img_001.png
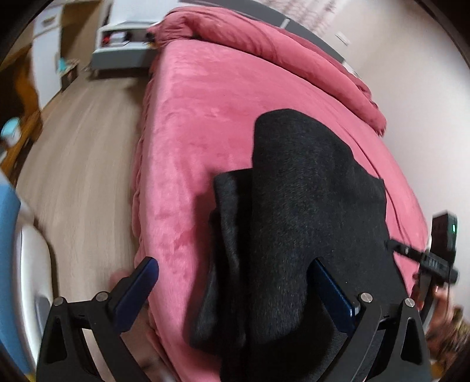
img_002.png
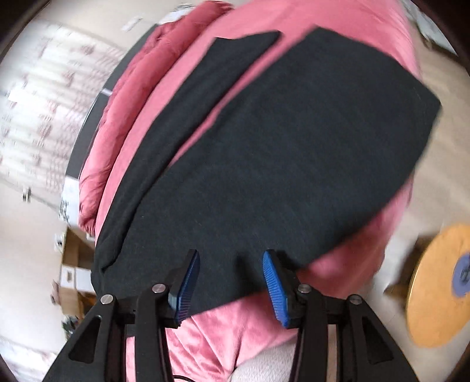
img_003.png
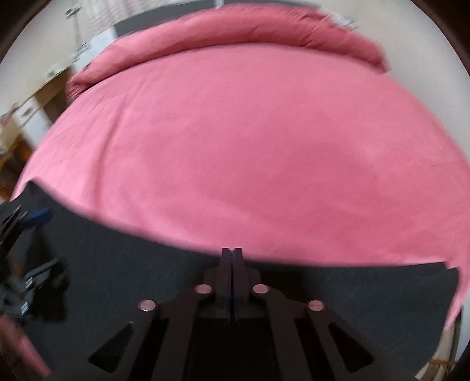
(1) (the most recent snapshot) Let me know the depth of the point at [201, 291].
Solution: Roughly 7.6 cm from the viewpoint.
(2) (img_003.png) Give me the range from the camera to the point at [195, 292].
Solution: 7.5 cm, roughly.
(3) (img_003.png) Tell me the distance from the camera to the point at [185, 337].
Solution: It's roughly 4.9 cm from the lens.
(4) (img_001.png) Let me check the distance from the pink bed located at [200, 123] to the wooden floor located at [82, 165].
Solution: They're about 70.7 cm apart.
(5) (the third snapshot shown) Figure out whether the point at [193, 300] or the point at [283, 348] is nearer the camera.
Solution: Should be the point at [283, 348].
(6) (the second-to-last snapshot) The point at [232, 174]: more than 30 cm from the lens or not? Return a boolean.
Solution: False
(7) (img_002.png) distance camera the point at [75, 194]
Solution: That's 143.8 cm.
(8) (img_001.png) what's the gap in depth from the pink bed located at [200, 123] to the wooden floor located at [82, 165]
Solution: Roughly 35.3 cm.
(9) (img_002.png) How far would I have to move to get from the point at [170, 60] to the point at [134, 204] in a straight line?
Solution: Estimated: 86.0 cm.
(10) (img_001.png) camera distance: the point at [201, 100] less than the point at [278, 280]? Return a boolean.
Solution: False
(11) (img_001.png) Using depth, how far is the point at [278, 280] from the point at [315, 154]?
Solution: approx 9.9 cm
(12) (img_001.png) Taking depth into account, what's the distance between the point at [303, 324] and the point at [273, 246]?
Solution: About 5.4 cm, straight-line.
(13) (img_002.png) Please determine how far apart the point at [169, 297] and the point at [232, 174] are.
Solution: 12.0 cm
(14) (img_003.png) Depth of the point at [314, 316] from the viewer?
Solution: Maybe 5.9 cm.
